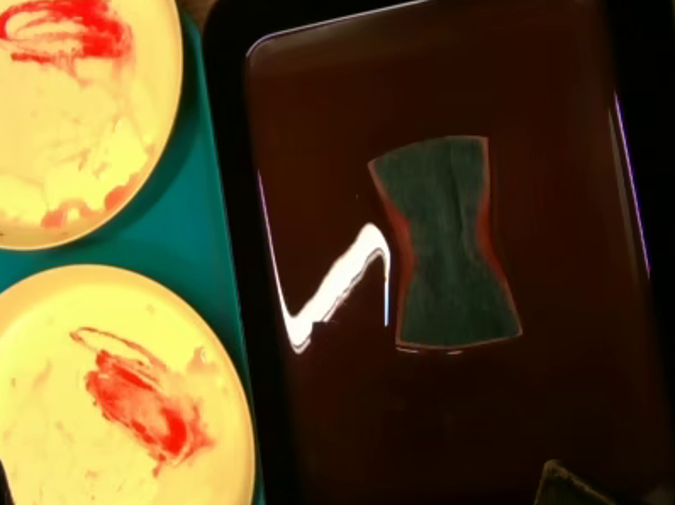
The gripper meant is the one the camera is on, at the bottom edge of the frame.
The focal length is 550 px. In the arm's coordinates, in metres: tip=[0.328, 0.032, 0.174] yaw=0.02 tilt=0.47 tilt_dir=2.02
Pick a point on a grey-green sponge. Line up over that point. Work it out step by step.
Grey-green sponge: at (448, 244)
Going straight down, the gripper lands at: (346, 356)
Offset right in the image ≈ 0.047 m
Offset up in the image ≈ 0.054 m
Image right, in the arm's axes = (cos(yaw), sin(yaw)) = (cos(0.02), sin(0.02)) = (1.000, 0.020)
Image up, in the arm's axes = (-sin(yaw), cos(yaw)) = (-0.020, 1.000)
Move = offset right * image right + offset up * image up = 0.047 * (1.000, 0.020) + 0.054 * (-0.020, 1.000) = (0.046, 0.055) m
Goal = tip + move = (0.328, 0.032) + (0.046, 0.055) = (0.374, 0.087) m
Length of the move = sqrt(0.046^2 + 0.055^2) = 0.072 m
Lined up to begin with (within 0.02 m)? 0.072 >= 0.02, so no
